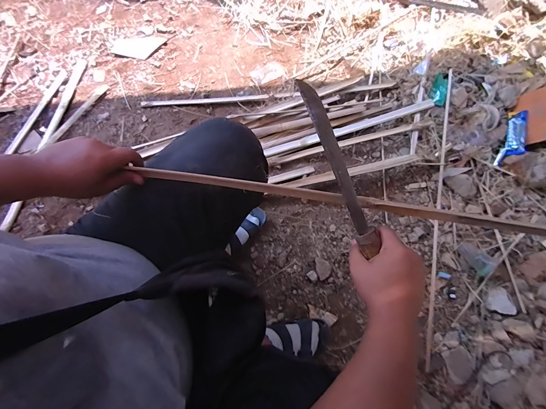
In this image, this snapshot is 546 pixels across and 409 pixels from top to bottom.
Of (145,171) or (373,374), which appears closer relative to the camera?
(373,374)

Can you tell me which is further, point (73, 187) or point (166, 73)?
point (166, 73)

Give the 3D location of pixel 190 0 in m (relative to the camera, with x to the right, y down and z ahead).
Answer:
(-0.340, -0.844, 1.134)

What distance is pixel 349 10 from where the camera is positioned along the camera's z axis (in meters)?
1.04

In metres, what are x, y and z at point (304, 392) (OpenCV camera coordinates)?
(0.041, 0.246, 0.358)

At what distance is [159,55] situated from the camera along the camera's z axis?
1.02 meters

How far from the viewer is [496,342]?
749 mm

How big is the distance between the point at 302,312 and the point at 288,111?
2.075 feet

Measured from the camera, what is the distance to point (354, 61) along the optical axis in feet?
3.37

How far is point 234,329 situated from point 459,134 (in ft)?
3.04

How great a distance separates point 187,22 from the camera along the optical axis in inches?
43.16

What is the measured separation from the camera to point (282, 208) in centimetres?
85.4

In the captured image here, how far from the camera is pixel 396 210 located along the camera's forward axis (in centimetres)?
39.9

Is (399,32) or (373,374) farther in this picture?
(399,32)

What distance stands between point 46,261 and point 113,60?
3.325 feet

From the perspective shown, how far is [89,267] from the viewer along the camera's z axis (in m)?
0.31

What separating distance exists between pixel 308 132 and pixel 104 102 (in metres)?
0.70

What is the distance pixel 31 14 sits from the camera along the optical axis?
1.07 m

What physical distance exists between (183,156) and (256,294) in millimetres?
239

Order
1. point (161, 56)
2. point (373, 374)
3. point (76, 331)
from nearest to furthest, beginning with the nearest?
point (76, 331), point (373, 374), point (161, 56)

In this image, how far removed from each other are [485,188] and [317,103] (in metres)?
0.79

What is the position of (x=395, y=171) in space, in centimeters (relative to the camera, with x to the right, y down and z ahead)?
(40.5, -10.9, 90.6)

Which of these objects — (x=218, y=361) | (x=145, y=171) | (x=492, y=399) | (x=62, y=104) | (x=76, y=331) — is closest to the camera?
(x=76, y=331)
